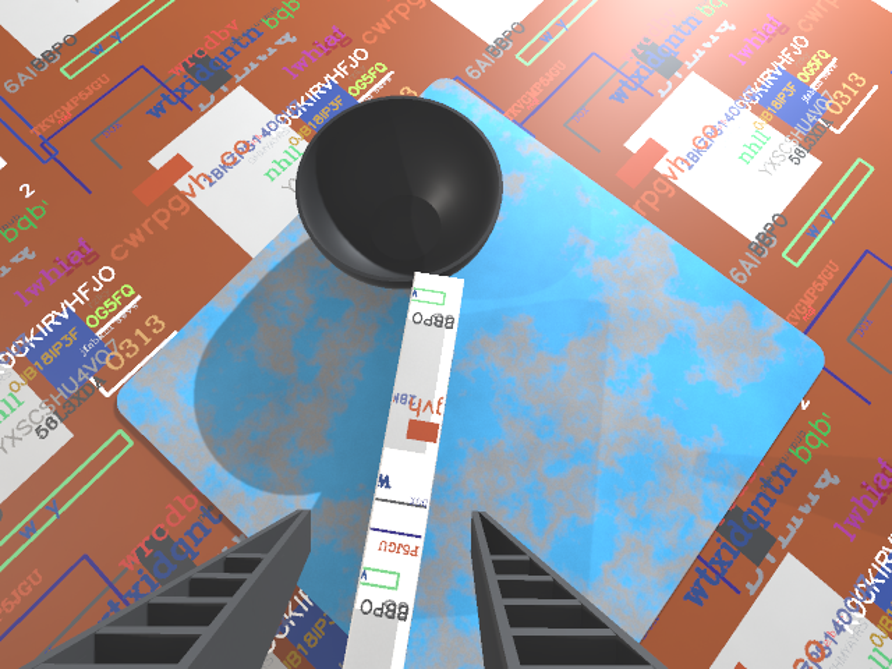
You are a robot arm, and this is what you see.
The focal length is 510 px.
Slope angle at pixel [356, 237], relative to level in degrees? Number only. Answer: 38
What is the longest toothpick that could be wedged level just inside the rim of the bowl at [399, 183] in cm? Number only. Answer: 9.9
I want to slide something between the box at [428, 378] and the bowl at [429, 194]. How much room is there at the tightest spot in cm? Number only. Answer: 0.5
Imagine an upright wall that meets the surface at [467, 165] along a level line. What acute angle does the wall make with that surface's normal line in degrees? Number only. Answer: 62
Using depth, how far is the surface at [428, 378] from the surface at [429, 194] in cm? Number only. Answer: 13.9
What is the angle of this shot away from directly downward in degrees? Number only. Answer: 14
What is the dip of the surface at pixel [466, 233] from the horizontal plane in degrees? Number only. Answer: 46
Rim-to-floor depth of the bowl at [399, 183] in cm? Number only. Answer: 4.7
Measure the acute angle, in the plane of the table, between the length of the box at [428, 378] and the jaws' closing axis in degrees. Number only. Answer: 82
